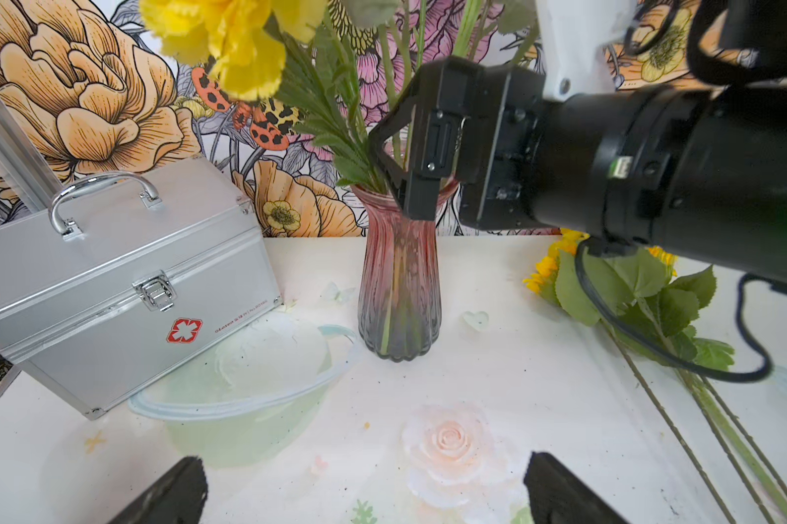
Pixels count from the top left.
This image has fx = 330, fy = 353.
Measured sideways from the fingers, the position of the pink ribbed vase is 1.3 inches to the right.
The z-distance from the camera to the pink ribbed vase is 13.1 inches.
